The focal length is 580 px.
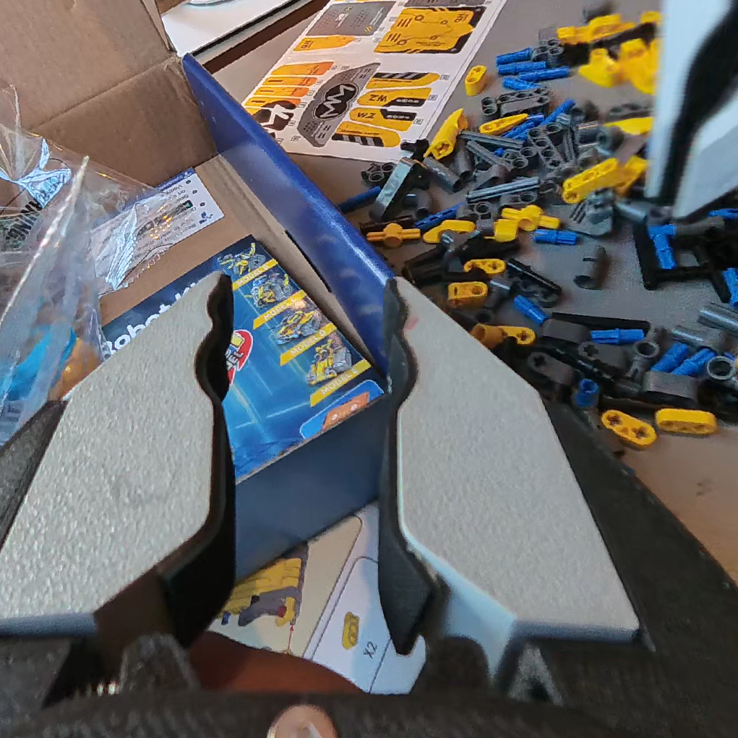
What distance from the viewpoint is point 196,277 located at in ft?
0.850

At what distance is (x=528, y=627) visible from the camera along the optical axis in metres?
0.066

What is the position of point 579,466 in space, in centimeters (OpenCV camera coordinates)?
(2.9, 1.3, 8.6)

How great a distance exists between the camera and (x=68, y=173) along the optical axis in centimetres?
23.1

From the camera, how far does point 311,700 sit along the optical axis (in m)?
0.055

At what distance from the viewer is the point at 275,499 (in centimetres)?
15.9

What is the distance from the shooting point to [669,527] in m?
0.079

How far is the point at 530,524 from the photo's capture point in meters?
0.077

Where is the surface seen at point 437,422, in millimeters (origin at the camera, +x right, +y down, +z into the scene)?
(10, 8, 92)

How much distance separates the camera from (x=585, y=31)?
0.313m

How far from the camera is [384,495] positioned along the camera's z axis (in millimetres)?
79
